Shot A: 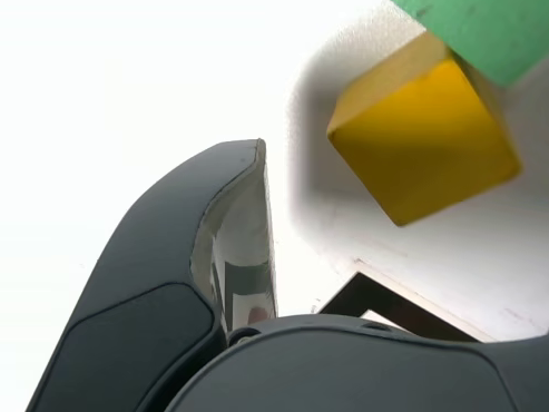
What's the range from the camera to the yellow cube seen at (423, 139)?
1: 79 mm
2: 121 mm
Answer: 2
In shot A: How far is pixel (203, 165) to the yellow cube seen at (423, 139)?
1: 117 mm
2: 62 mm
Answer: 2
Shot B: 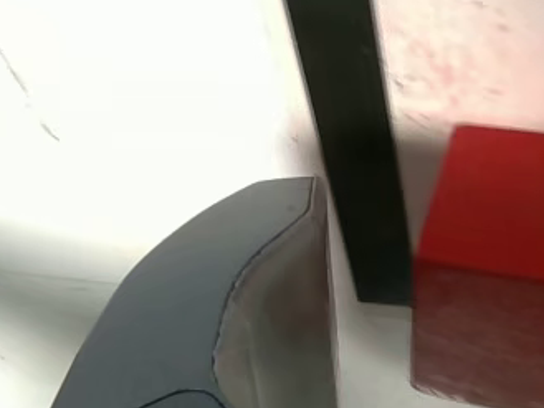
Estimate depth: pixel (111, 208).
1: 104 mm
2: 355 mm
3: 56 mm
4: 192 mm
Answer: 4
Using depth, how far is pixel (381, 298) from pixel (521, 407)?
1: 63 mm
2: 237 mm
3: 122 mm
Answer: 1
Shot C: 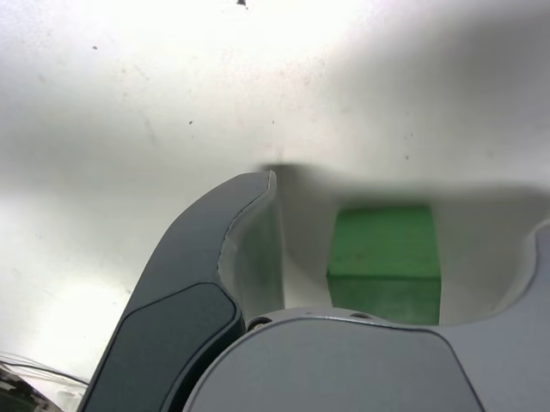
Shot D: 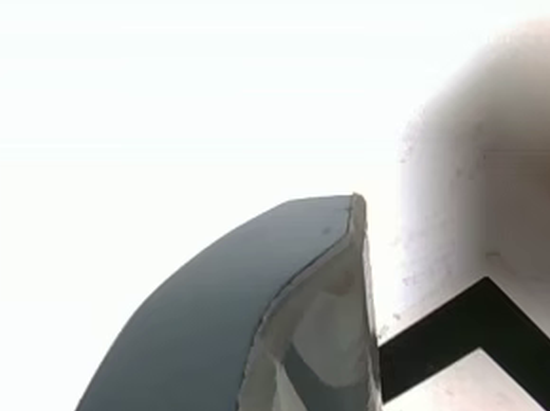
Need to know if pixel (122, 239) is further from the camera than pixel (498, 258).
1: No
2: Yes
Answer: 2
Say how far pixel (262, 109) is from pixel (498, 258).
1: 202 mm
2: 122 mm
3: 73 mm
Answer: 3
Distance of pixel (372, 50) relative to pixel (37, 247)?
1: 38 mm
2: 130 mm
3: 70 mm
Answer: 2
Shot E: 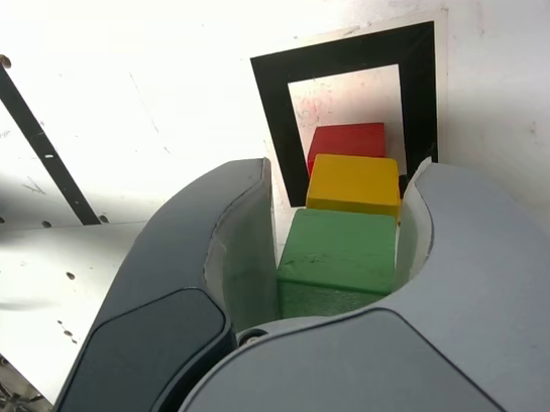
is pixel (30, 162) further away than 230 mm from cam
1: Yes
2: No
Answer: 1
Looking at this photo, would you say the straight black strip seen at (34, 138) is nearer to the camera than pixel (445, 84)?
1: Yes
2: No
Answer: 2
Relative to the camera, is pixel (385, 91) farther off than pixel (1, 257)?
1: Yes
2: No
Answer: 2
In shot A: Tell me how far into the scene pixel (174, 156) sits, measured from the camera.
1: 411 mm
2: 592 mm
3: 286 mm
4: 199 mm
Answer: 4
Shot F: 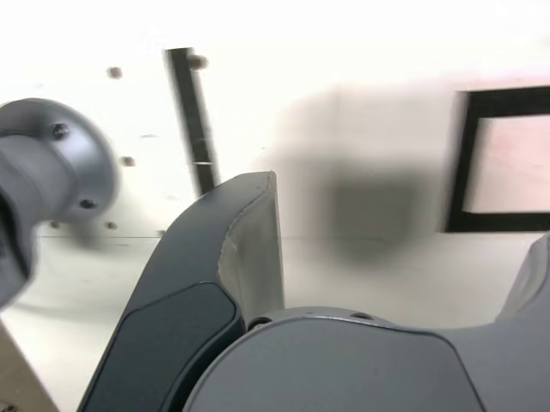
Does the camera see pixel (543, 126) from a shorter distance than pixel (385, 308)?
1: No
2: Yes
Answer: 2
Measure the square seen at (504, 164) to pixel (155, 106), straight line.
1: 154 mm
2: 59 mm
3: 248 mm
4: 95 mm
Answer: 3
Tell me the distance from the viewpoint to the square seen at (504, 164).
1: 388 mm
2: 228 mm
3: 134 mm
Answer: 2
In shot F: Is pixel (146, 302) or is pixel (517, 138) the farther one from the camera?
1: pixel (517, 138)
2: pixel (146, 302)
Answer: 1
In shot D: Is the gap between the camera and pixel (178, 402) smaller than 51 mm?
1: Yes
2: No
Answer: 2
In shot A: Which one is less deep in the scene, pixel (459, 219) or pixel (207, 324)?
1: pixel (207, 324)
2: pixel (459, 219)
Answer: 1
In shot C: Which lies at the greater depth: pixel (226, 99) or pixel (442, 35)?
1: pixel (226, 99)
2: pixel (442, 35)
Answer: 1
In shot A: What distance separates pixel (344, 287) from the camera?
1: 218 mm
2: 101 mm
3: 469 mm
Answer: 1
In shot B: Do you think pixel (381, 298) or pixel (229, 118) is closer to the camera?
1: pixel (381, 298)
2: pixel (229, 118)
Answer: 2
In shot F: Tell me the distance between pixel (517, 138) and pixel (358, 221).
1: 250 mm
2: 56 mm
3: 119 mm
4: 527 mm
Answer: 3
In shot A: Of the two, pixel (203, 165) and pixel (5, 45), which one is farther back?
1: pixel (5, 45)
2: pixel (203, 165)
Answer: 1
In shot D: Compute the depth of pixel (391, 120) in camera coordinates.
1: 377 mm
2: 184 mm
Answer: 2
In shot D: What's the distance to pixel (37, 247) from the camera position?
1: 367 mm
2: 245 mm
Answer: 2
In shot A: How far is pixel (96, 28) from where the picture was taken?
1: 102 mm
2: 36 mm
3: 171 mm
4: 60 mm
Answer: 3
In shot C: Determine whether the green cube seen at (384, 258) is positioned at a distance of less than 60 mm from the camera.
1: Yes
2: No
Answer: 2
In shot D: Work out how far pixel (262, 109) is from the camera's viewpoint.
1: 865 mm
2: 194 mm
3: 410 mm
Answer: 2
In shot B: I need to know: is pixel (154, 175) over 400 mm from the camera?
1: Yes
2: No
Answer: 2
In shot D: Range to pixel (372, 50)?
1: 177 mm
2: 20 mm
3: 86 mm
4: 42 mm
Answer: 1
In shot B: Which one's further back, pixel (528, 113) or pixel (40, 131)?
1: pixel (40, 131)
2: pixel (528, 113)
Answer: 1
